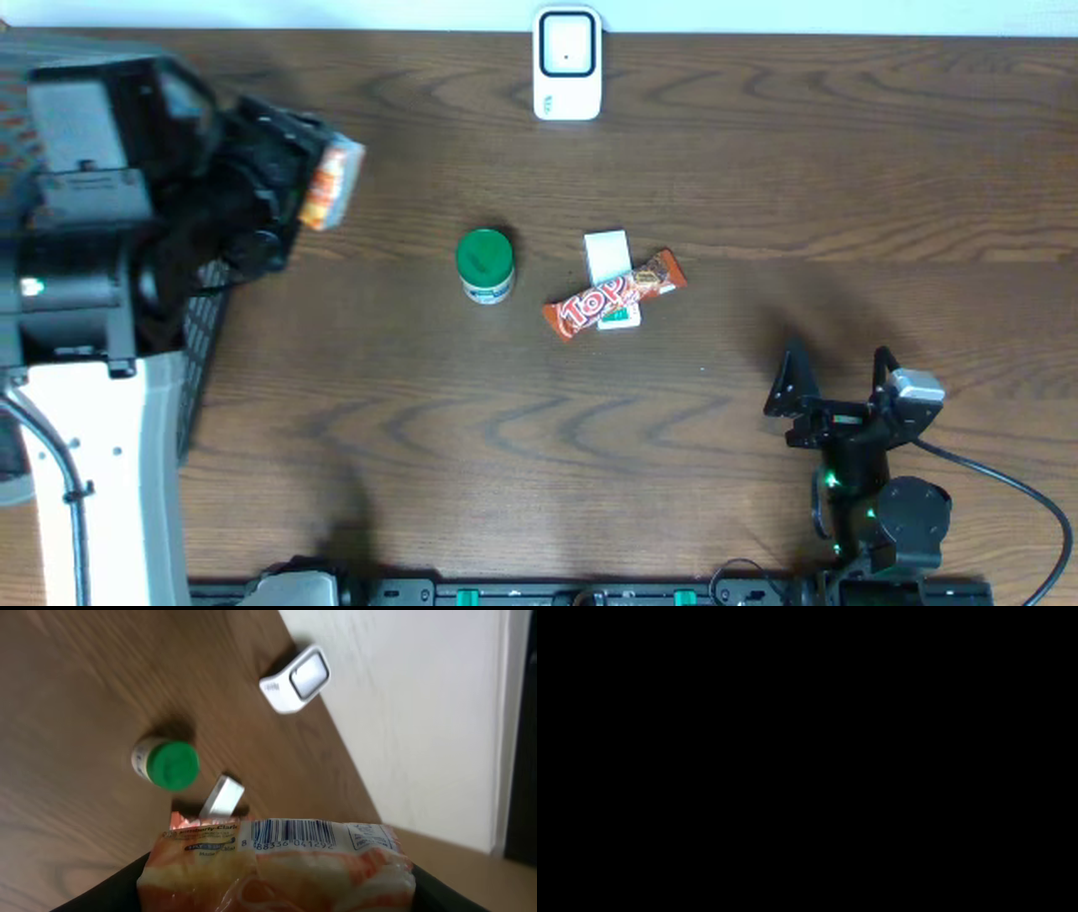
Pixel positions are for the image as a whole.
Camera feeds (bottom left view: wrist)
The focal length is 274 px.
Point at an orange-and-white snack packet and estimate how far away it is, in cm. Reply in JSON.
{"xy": [277, 865], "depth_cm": 6.9}
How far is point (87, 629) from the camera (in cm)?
33.9
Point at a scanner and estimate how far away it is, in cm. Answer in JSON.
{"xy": [295, 679], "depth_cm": 52.2}
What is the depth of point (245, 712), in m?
0.536
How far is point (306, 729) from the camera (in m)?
0.683
